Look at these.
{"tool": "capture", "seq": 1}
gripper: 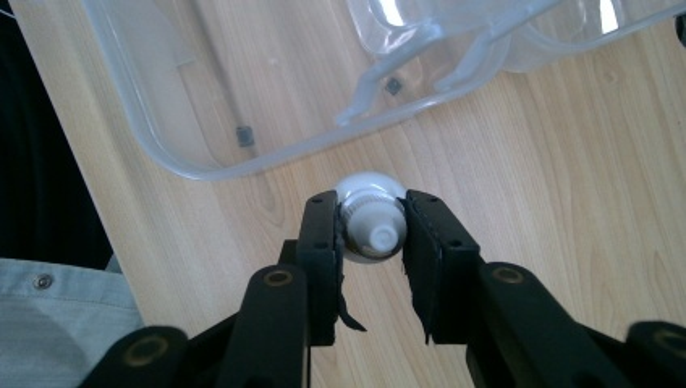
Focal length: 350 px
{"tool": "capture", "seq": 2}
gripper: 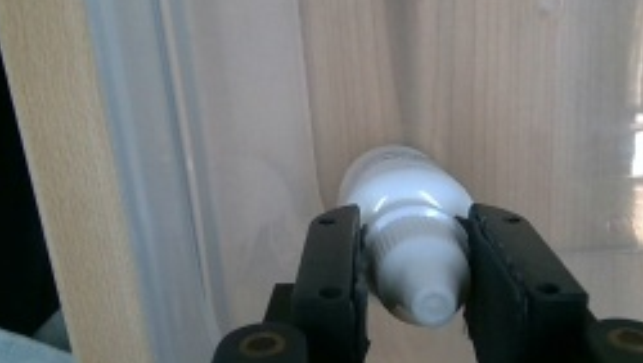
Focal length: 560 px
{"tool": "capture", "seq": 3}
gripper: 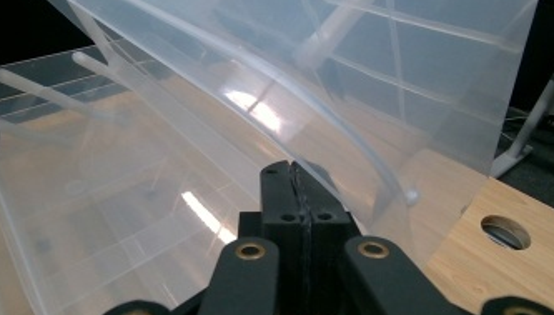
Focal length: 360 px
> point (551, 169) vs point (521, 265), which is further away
Point (551, 169), by depth.
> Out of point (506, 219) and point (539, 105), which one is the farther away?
Point (539, 105) is the farther one.
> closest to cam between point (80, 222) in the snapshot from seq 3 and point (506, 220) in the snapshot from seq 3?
Closer: point (80, 222) in the snapshot from seq 3
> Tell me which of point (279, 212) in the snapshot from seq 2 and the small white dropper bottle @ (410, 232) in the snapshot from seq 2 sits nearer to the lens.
That's the small white dropper bottle @ (410, 232) in the snapshot from seq 2.
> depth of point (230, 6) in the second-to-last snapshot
Estimated at 16.2 cm.
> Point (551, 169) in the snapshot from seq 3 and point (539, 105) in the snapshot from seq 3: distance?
32.4 cm
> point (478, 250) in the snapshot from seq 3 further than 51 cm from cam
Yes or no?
no
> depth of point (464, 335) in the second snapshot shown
Close to 17.3 cm.
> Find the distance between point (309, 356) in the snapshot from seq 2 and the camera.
That's 7.6 cm.
